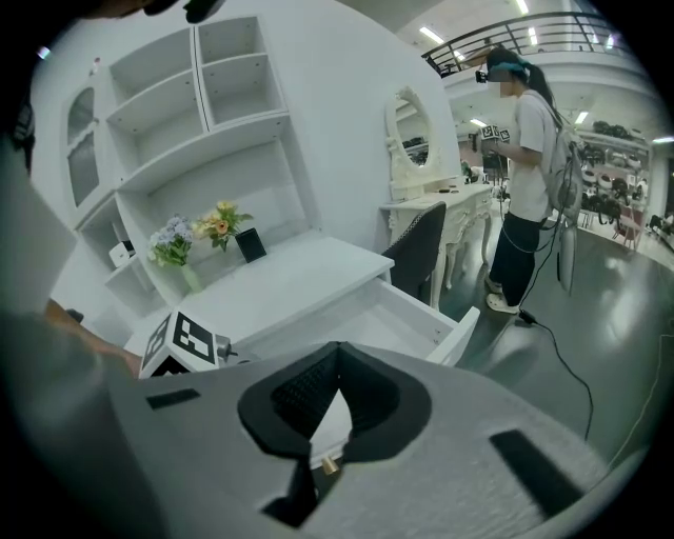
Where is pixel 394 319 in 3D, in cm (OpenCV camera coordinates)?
(13.7, 13.7, 37.6)

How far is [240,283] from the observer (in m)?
0.48

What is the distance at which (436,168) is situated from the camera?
113.2 centimetres

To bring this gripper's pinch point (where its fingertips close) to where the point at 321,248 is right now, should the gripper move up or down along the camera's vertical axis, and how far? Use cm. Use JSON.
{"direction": "up", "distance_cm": 10.9}

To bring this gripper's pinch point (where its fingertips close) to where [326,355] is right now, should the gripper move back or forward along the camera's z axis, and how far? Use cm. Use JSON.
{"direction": "back", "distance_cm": 2.3}

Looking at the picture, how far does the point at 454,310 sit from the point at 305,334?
1.14 metres

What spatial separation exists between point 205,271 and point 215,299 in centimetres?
35.8

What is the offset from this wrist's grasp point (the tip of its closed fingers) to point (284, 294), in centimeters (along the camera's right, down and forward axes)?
(-12.2, 1.6, 25.4)

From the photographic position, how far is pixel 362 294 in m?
0.49

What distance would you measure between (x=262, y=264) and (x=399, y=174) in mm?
1045

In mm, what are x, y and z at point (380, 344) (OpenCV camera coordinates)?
(91, 178, 327)

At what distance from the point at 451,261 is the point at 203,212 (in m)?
1.55

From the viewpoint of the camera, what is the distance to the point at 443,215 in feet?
1.89

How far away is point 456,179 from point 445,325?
145.7 centimetres

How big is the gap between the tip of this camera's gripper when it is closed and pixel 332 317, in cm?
34.8

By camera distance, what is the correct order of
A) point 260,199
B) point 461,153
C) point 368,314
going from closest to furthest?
point 368,314 < point 260,199 < point 461,153

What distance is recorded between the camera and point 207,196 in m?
0.59

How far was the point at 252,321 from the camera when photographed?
297 mm

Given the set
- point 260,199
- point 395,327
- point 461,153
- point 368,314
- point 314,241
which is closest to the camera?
point 395,327

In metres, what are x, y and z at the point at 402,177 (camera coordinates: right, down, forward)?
(0.449, -0.623, 1.005)

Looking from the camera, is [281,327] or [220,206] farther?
[220,206]

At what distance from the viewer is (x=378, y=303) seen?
1.430 ft

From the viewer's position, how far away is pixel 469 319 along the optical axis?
196 millimetres

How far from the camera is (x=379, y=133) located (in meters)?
0.87

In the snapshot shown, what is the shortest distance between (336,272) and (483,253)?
1687 millimetres

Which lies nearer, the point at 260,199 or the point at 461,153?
the point at 260,199

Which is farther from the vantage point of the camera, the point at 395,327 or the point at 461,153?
the point at 461,153
